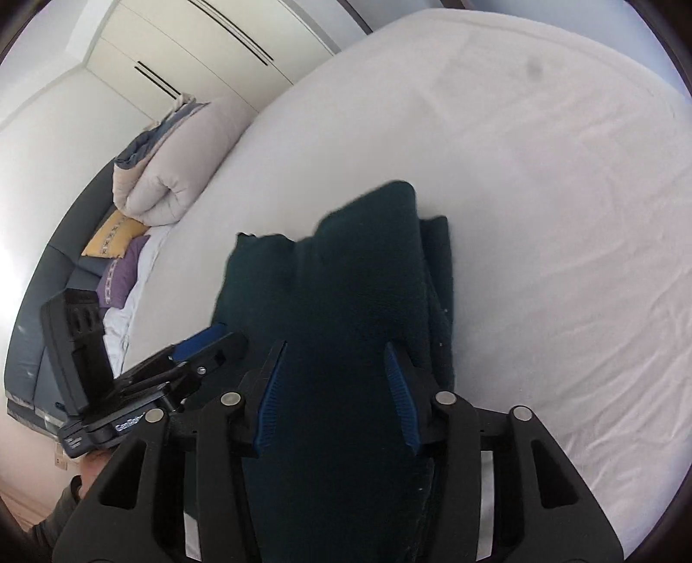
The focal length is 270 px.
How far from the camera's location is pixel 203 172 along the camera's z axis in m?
0.988

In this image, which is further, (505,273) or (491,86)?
(491,86)

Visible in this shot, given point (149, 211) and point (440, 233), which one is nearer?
point (440, 233)

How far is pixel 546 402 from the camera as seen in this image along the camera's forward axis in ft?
0.288

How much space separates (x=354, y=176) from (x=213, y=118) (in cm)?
120.8

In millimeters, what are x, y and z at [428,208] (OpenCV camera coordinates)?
(69, -57, 190)

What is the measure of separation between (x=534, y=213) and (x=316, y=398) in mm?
179

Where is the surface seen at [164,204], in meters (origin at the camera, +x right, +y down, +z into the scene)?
(-0.766, -0.349, 0.974)

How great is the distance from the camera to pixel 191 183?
3.109 feet

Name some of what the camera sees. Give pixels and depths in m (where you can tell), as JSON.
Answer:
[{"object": "purple cushion", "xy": [120, 276], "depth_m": 1.095}, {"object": "yellow cushion", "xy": [114, 233], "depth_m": 1.179}, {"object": "rolled duvet", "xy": [174, 174], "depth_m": 0.886}, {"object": "grey sofa", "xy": [29, 343]}]

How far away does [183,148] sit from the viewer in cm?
91.5

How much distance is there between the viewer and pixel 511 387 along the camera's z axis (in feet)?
0.337

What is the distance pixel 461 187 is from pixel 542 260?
8.6cm

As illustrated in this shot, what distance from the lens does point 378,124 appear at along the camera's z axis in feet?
1.019

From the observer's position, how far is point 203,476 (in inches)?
1.77

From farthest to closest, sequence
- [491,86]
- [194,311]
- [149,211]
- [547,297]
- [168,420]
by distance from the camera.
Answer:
[149,211], [194,311], [491,86], [547,297], [168,420]

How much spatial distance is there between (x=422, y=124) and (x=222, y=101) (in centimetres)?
144.7

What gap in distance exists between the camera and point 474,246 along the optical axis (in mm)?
150
